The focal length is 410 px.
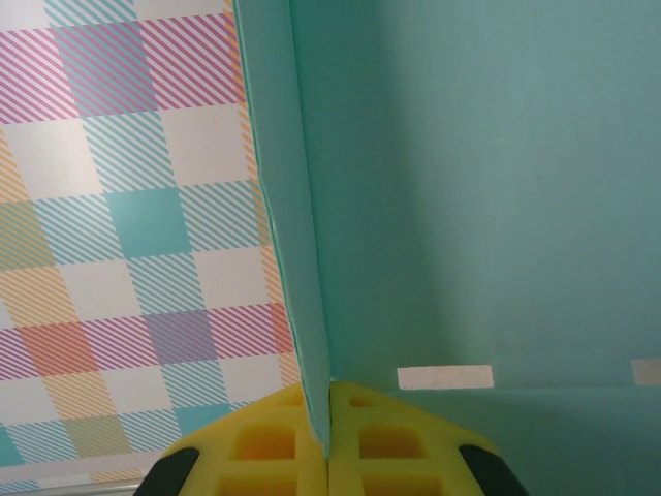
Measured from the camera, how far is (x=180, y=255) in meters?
0.522

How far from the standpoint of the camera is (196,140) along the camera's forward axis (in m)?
0.462

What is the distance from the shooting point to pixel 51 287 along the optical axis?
0.528 m

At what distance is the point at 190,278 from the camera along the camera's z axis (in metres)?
0.537

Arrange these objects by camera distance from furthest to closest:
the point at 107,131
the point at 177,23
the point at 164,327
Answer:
the point at 164,327
the point at 107,131
the point at 177,23

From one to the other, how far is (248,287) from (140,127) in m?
0.235

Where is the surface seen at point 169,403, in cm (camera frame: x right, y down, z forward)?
(-24.0, 23.9, 62.6)

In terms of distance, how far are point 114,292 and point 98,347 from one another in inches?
3.86

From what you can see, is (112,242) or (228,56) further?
(112,242)

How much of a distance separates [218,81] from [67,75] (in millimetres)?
158

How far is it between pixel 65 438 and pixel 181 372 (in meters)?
0.237

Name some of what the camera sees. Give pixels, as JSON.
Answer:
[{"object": "box", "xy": [465, 207]}]

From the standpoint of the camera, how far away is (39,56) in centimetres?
41.6

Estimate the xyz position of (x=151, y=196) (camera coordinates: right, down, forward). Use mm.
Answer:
(-209, -63, 487)

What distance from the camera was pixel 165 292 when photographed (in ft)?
1.784

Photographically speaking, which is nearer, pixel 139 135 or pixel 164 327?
pixel 139 135

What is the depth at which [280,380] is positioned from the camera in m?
0.621

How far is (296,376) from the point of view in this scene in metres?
0.619
